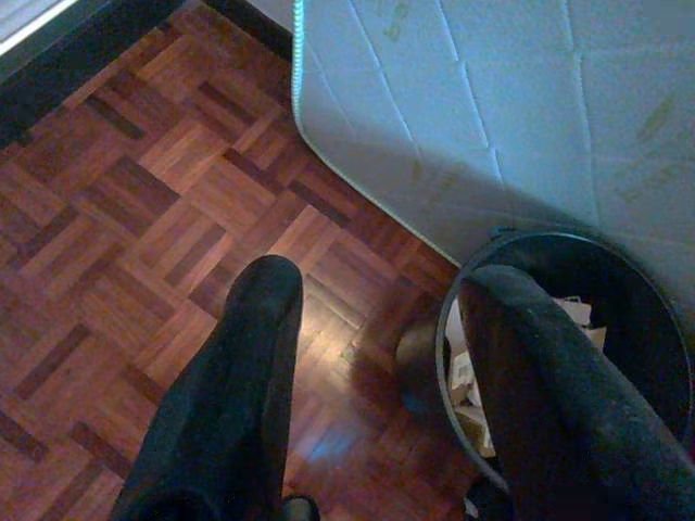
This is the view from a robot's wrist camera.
By my estimate, the bin at <634, 315> is 0.51 metres from the camera.
The nearer to the camera, of pixel <294, 190> and pixel <136, 422>, is pixel <136, 422>.
The distance from the camera to pixel <648, 141> comes out to 0.38 metres.
From the lens, pixel <122, 353> is about 0.64 metres away.
Measured from the camera, pixel <609, 192> is 0.45 metres away.
The range from the camera to pixel <303, 130> is 0.73 metres.
